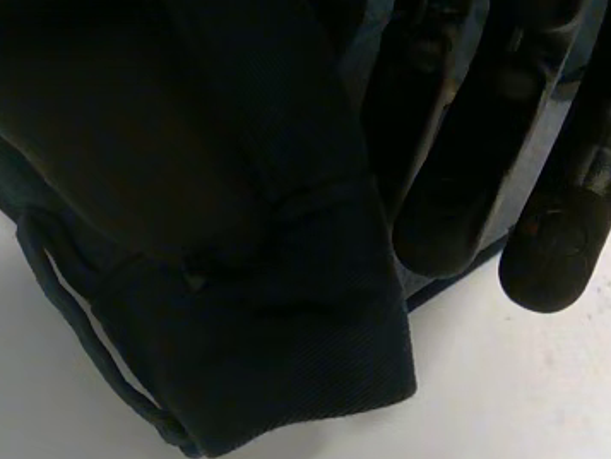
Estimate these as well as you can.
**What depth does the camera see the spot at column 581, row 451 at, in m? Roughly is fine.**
It's 0.19 meters away.

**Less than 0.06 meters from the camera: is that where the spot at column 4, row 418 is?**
no

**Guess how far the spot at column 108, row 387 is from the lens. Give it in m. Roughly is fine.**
Maybe 0.14 meters.

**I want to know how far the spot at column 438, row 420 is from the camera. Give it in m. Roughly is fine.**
I'd say 0.17 meters.

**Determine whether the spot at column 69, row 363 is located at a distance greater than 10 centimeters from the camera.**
yes

